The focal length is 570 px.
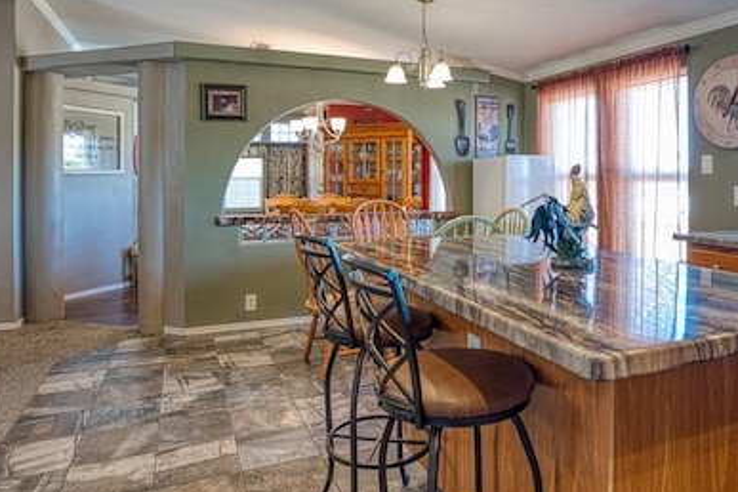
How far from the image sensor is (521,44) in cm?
446

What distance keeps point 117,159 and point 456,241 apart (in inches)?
210

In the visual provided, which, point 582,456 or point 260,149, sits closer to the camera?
point 582,456

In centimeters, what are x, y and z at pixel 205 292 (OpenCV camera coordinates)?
(-123, 34, 462)

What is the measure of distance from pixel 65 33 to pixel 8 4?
5.08ft

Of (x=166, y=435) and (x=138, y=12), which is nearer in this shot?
(x=166, y=435)

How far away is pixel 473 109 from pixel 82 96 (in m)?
4.13

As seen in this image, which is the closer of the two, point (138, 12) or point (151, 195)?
point (151, 195)

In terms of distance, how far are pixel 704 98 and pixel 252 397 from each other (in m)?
3.29

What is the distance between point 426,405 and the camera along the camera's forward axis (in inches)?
55.7

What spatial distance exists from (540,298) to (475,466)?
2.28ft

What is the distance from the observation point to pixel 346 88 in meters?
4.79

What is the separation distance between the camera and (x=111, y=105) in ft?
21.8

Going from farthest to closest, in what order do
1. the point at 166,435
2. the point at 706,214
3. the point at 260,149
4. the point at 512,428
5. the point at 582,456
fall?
the point at 260,149 > the point at 706,214 > the point at 166,435 > the point at 512,428 > the point at 582,456

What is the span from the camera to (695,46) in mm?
3452

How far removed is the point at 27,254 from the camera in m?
5.01

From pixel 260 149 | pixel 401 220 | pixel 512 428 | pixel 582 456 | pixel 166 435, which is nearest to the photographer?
pixel 582 456

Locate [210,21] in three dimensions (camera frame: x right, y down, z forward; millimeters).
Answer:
(-1484, -2145, 5478)

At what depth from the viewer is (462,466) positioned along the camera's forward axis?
2.08 meters

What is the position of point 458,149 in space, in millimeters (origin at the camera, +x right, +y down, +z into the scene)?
(846, -901, 5207)

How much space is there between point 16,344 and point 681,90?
4.98 metres

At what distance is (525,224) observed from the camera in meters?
3.80

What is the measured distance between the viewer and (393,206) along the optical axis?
4137 millimetres
